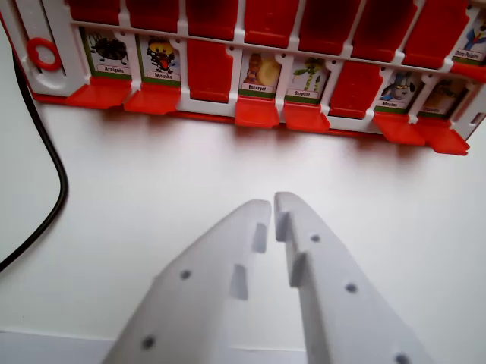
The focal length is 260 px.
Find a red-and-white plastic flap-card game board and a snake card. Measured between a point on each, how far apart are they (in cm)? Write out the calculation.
Red-and-white plastic flap-card game board: pixel (228, 106), depth ≈ 17.8 cm
Snake card: pixel (307, 79), depth ≈ 17.3 cm
Gap in the image plane ≈ 5.5 cm
Depth gap = 17.8 - 17.3 = 0.5 cm
Straight-line distance = √(gap in the image plane² + depth gap²) = √(5.5² + 0.5²) = 5.5 cm
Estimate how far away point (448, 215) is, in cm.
20.7
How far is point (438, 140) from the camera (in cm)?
17.3
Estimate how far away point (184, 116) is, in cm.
18.9
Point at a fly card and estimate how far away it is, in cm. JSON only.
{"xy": [162, 60], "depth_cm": 16.5}
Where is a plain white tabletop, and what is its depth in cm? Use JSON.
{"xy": [151, 205], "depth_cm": 18.8}
